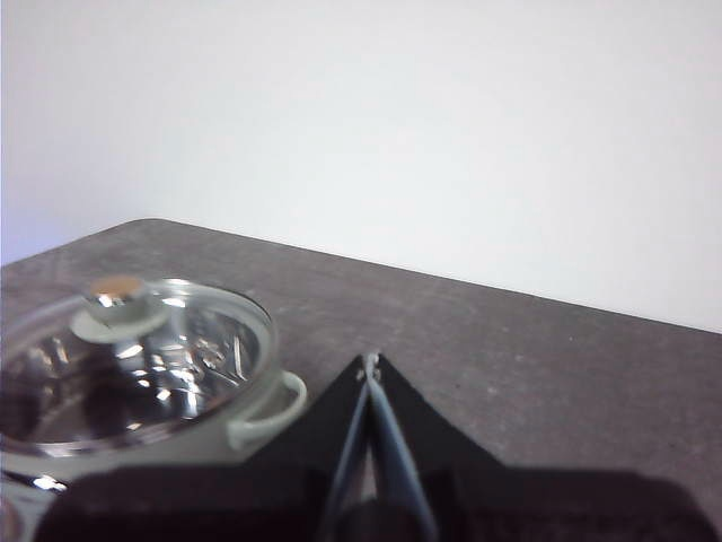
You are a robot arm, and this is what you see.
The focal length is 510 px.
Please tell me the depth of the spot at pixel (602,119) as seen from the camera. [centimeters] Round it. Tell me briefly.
69 centimetres from the camera.
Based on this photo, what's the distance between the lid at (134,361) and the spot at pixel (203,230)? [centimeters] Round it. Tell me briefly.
58 centimetres or so.
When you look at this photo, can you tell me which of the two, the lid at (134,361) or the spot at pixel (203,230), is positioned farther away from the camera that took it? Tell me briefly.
My answer is the spot at pixel (203,230).
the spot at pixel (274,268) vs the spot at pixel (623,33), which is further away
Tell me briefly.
The spot at pixel (274,268), I'd say.
